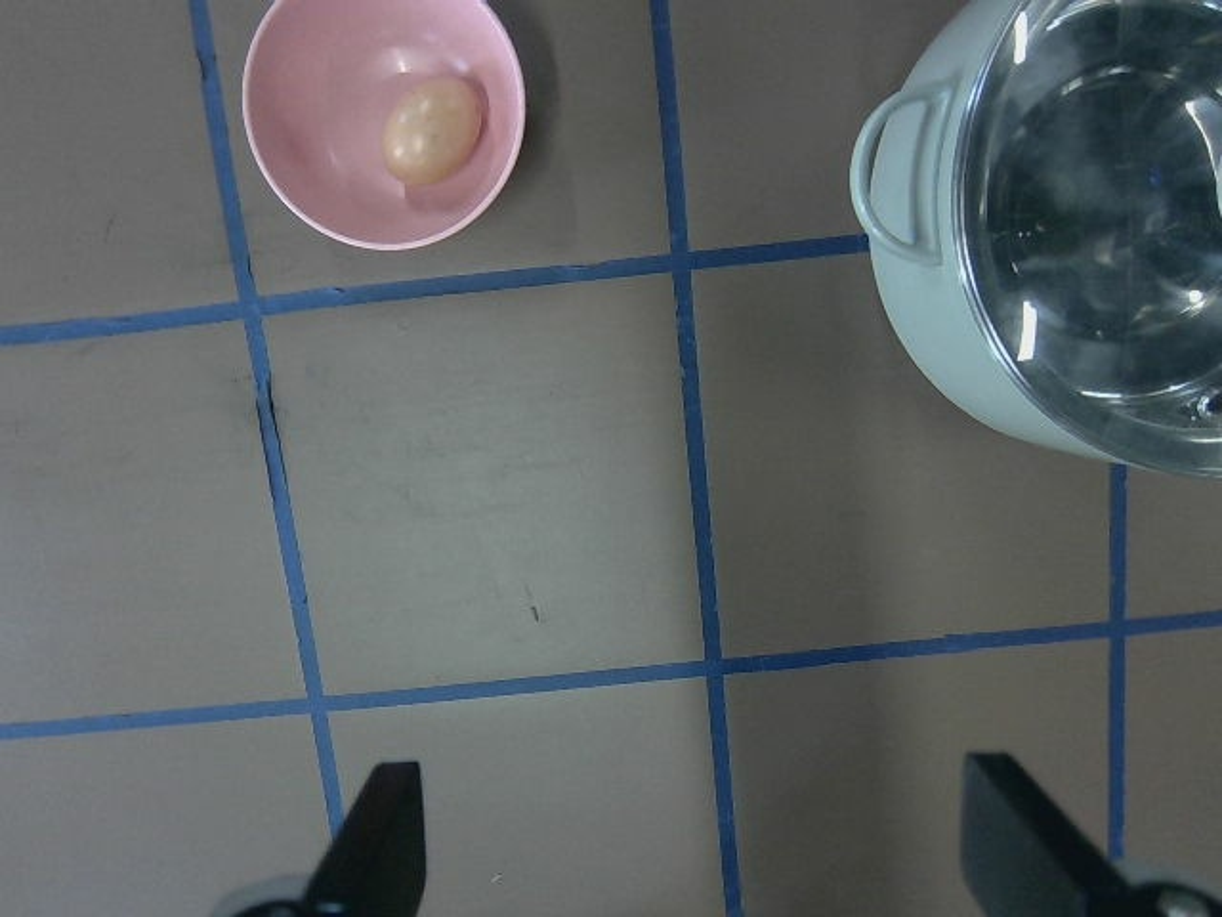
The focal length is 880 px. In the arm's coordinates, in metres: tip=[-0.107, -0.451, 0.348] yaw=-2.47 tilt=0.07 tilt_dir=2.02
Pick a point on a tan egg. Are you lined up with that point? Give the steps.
Tan egg: at (434, 130)
Going straight down, the gripper lands at: (646, 459)
Error right in the image ≈ -0.105 m
Error up in the image ≈ 0.172 m
Image right, in the arm's axes = (cos(yaw), sin(yaw)) = (cos(-2.47), sin(-2.47)) = (-0.783, -0.622)
Image up, in the arm's axes = (-sin(yaw), cos(yaw)) = (0.622, -0.783)
Move = error right × image right + error up × image up = -0.105 × (-0.783, -0.622) + 0.172 × (0.622, -0.783) = (0.189, -0.069) m
Goal = tip + move = (-0.107, -0.451) + (0.189, -0.069) = (0.082, -0.520) m
Distance to move = √(0.189² + (-0.069)²) = 0.201 m
Lined up (within 0.02 m)? 0.201 ≥ 0.02, so no
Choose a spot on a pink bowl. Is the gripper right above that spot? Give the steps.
Pink bowl: at (316, 172)
Going straight down, the gripper lands at: (646, 459)
Error right in the image ≈ -0.169 m
Error up in the image ≈ 0.154 m
Image right, in the arm's axes = (cos(yaw), sin(yaw)) = (cos(-2.47), sin(-2.47)) = (-0.783, -0.622)
Image up, in the arm's axes = (-sin(yaw), cos(yaw)) = (0.622, -0.783)
Move = error right × image right + error up × image up = -0.169 × (-0.783, -0.622) + 0.154 × (0.622, -0.783) = (0.228, -0.015) m
Goal = tip + move = (-0.107, -0.451) + (0.228, -0.015) = (0.121, -0.466) m
Distance to move = √(0.228² + (-0.015)²) = 0.228 m
Lined up (within 0.02 m)? 0.228 ≥ 0.02, so no
